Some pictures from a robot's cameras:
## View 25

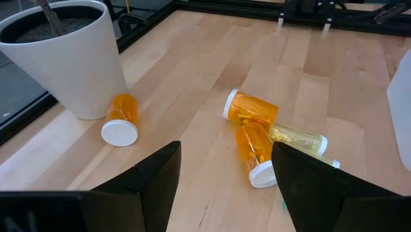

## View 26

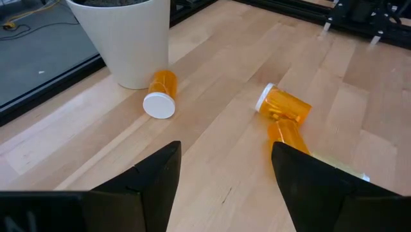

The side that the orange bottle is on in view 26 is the right.
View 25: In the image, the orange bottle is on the left.
